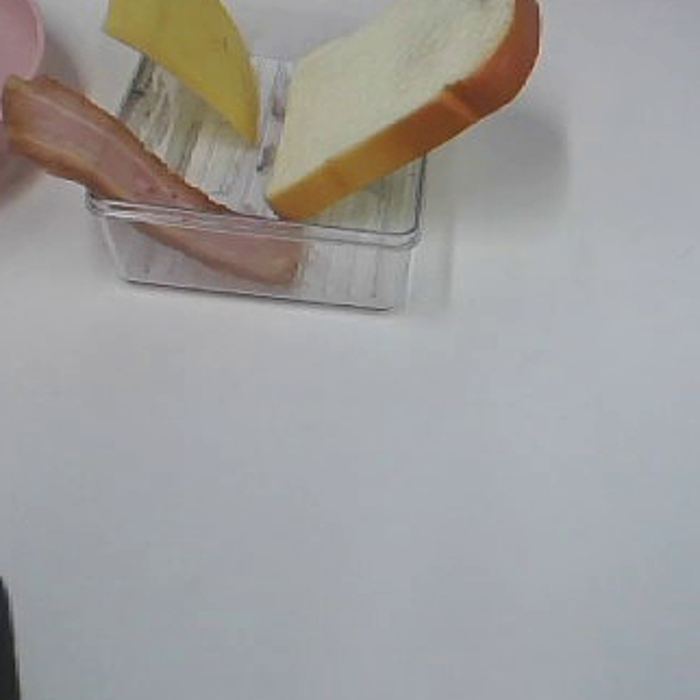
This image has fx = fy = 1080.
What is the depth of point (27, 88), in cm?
41.5
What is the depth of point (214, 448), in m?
0.409
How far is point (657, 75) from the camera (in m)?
0.582
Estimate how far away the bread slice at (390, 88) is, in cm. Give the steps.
Real size ≈ 13.0 cm
Edges: (274, 159), (534, 2)
Size in pixels = √((534 - 274)² + (159 - 2)²) = 304 px
Distance from the camera = focal length × real size / size in pixels = 1080 × 13.0 / 304 = 46.2 cm
